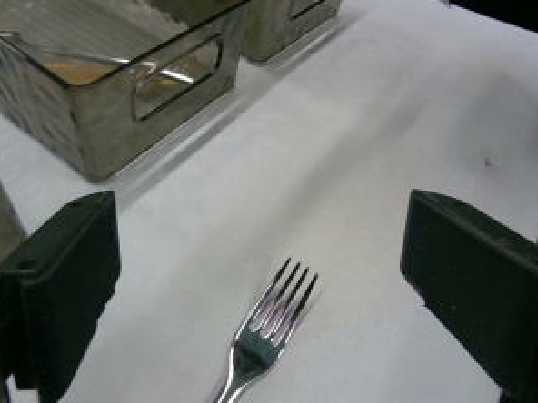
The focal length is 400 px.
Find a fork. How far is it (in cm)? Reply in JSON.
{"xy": [266, 329], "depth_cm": 20.4}
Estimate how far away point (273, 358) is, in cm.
19.4
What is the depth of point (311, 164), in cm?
28.3
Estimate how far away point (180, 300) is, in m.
0.209
